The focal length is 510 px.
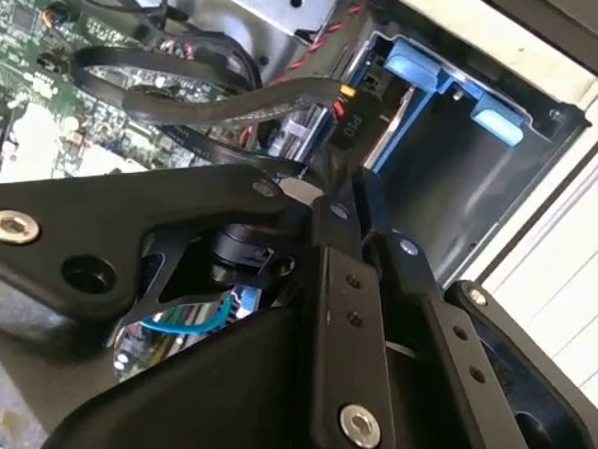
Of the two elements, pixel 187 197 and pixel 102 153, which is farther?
pixel 102 153

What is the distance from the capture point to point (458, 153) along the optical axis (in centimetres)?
22.7

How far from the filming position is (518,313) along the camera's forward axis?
1.202 ft

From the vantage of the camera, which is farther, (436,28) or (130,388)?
(436,28)

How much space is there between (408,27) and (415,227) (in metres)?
0.11

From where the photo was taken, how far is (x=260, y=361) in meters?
0.08

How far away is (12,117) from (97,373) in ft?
1.01

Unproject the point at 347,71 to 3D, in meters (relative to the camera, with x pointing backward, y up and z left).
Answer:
(-0.163, 0.050, -0.016)

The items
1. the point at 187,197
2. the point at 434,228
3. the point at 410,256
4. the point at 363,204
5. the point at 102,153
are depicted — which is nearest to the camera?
the point at 187,197

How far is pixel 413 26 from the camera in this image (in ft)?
0.49

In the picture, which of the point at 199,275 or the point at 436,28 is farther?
the point at 436,28

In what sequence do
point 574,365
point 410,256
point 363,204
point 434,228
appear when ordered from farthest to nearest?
point 574,365
point 434,228
point 363,204
point 410,256

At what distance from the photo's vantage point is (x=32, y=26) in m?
0.29

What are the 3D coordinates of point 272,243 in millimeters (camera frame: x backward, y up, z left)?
(-111, -4, 6)

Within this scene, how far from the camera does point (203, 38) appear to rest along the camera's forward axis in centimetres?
27.9

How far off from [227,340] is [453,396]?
0.04m

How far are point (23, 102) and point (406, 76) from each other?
26.6cm

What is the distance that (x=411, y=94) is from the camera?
0.17 meters

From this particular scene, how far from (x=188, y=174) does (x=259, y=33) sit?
0.696 feet

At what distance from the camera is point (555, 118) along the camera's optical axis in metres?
0.15

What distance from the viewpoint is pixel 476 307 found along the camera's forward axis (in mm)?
113

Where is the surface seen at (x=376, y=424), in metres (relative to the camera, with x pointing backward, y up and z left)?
(-0.069, -0.027, -0.011)
